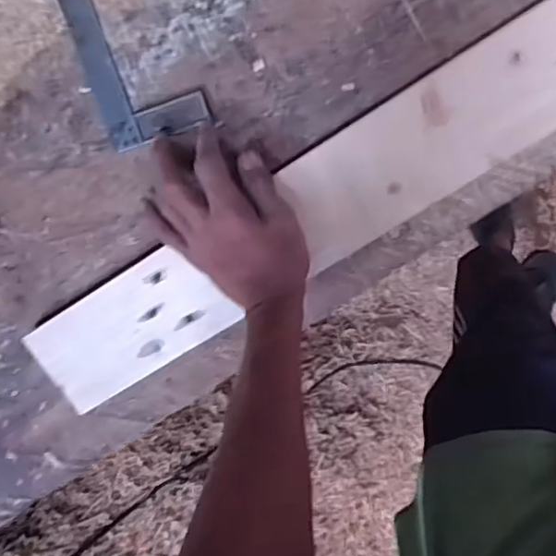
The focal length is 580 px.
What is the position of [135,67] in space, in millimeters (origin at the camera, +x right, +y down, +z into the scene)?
(-130, -192, 521)

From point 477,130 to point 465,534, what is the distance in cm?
34.4

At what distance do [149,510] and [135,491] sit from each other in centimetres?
4.4

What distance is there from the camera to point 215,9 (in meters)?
0.488

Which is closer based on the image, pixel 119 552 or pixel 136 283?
pixel 136 283

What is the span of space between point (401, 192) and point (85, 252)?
1.045 ft

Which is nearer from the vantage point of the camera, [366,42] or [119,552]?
[366,42]

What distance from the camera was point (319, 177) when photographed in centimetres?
49.1

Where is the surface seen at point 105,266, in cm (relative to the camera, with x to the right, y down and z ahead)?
(-16.6, -1.4, 59.1)

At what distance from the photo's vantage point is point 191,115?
518 mm

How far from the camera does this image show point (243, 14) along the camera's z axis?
0.485 meters

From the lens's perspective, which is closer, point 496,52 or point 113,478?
point 496,52

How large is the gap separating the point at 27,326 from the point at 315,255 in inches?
12.57

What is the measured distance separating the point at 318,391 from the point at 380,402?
158 mm

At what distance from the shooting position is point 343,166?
1.589ft

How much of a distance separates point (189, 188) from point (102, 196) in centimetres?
11.7

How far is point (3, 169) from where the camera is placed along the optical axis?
58.6cm

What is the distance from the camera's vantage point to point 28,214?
596 millimetres

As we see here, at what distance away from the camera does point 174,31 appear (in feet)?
1.643

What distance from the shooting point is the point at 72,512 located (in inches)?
37.29

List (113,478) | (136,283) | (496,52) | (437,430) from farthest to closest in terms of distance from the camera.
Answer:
1. (113,478)
2. (437,430)
3. (136,283)
4. (496,52)

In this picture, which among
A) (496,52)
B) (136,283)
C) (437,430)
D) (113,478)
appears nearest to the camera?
(496,52)

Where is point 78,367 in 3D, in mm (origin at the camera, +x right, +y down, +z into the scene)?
(-194, 83, 610)
